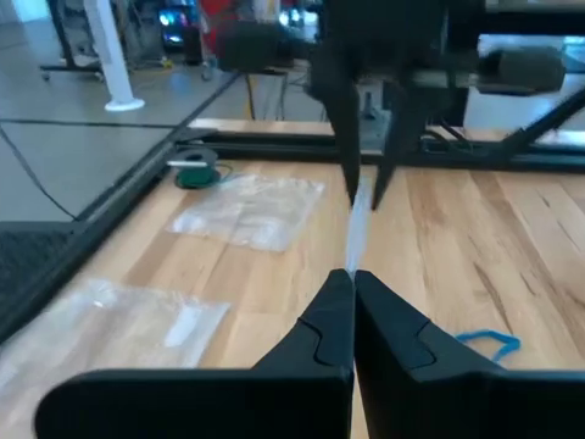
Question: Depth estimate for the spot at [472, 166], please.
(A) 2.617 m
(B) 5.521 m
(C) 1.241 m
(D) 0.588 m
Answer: (D)

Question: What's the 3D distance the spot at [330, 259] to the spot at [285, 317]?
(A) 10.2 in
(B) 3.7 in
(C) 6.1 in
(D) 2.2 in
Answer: (B)

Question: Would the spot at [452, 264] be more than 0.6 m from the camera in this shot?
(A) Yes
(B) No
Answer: (B)

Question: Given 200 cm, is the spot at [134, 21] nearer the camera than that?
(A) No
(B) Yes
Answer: (A)

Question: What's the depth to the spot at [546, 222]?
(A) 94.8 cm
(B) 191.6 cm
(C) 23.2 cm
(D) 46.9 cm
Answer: (D)

